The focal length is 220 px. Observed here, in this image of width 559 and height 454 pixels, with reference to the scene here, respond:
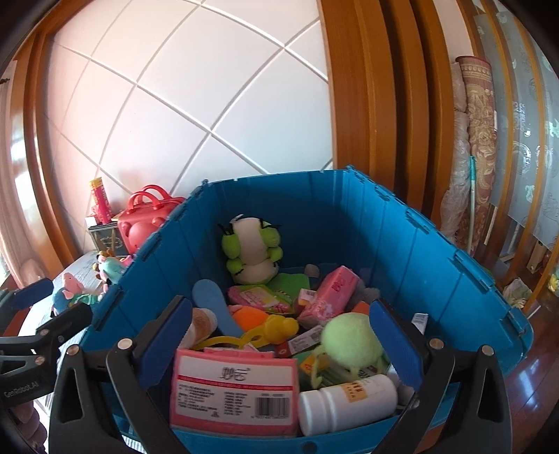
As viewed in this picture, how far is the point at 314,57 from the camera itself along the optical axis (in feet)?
1.843

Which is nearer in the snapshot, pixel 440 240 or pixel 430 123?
pixel 440 240

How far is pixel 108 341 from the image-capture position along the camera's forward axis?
138 millimetres

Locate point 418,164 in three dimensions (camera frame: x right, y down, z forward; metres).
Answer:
(0.491, -0.253, 0.610)

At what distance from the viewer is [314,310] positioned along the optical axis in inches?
13.11

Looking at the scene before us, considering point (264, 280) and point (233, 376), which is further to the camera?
point (264, 280)

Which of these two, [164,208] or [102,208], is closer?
[164,208]

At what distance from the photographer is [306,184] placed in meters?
0.562

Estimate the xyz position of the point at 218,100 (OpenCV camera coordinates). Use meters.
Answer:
(-0.216, -0.487, 0.634)

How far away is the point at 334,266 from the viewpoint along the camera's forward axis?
622 mm

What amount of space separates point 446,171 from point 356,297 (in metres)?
0.664

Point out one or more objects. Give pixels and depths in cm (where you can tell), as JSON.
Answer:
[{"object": "green-and-white plush", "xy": [252, 248], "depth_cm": 52.4}, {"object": "glossy wooden floor", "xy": [524, 384]}, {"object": "pink packet", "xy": [238, 388], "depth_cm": 15.0}, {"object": "green ball", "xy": [349, 337], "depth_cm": 18.2}, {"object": "blue crate", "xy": [419, 244], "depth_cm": 24.9}, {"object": "white bottle", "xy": [346, 398], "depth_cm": 13.6}]

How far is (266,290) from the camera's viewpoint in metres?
0.525

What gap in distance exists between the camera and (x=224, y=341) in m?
0.271

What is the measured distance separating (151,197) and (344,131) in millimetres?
656

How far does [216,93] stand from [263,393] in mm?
827

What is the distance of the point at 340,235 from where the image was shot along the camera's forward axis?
1.951ft

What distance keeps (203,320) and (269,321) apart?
115 mm
